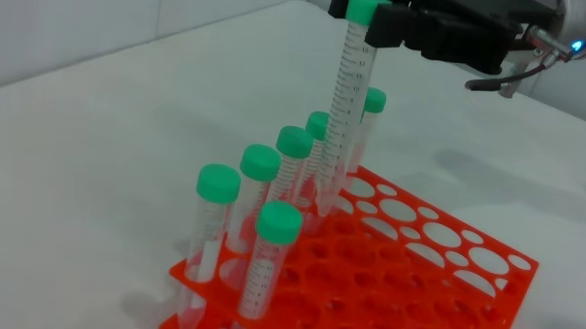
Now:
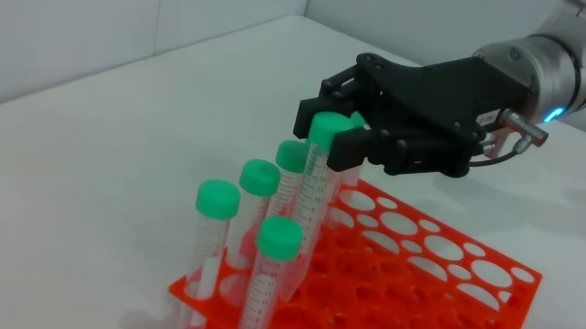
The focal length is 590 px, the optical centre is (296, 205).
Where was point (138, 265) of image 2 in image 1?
[139, 248]
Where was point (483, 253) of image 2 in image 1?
[481, 241]
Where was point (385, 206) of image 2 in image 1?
[385, 193]
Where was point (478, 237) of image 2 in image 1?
[476, 224]
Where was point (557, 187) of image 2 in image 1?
[556, 176]
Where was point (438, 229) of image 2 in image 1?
[436, 216]
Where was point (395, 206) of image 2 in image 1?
[394, 193]
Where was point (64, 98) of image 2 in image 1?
[66, 81]
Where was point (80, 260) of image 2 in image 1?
[81, 242]
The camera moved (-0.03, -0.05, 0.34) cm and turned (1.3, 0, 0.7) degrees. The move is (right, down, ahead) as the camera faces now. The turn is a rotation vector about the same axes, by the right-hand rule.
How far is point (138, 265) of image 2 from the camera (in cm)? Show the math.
Match in image 1: (139, 248)
Lens distortion: small
Corrected for the turn = (139, 248) rotated by (-1.3, 0, -0.7) degrees = (139, 263)
Shift in y = 263 − 265 = -2 px, too small to triangulate
Depth by eye ≈ 40.4 cm
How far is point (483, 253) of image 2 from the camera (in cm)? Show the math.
Match in image 1: (481, 241)
Lens distortion: small
Corrected for the turn = (481, 241) rotated by (-1.3, 0, -0.7) degrees = (482, 252)
Shift in x = 482 − 483 = -1 px, too small to triangulate
Depth by eye ≈ 47.1 cm
